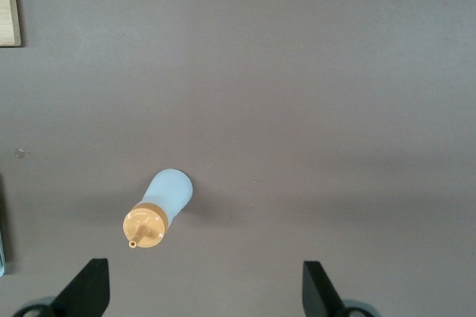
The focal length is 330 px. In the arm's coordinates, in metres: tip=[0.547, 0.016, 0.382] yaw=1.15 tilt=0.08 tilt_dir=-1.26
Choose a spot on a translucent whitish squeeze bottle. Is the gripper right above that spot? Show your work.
Translucent whitish squeeze bottle: pixel (147, 222)
Spot straight below the gripper: (235, 144)
Offset right in the image ≈ -0.102 m
Offset up in the image ≈ -0.070 m
Image right, in the arm's axes = (cos(yaw), sin(yaw)) = (cos(1.15), sin(1.15)) = (0.408, 0.913)
Image up, in the arm's axes = (-sin(yaw), cos(yaw)) = (-0.913, 0.408)
Move = offset right * image right + offset up * image up = -0.102 * (0.408, 0.913) + (-0.070) * (-0.913, 0.408) = (0.022, -0.122) m
Target = tip + move = (0.547, 0.016) + (0.022, -0.122) = (0.569, -0.106) m
Distance to move = sqrt(0.022^2 + (-0.122)^2) = 0.124 m
Lined up (within 0.02 m)? 0.124 >= 0.02, so no
